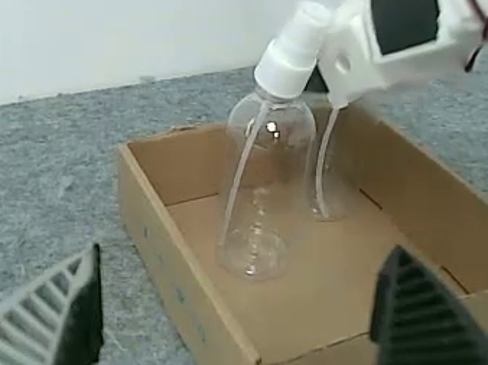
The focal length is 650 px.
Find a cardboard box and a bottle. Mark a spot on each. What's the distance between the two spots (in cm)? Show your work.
Cardboard box: pixel (276, 342), depth ≈ 30.7 cm
Bottle: pixel (272, 126), depth ≈ 29.9 cm
Difference in the image plane ≈ 10.2 cm
Depth difference = 30.7 - 29.9 = 0.8 cm
Distance = √(difference in the image plane² + depth difference²) = √(10.2² + 0.8²) = 10.2 cm
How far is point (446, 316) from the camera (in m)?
0.098
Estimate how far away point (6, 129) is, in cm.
45.6
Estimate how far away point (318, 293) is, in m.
0.334
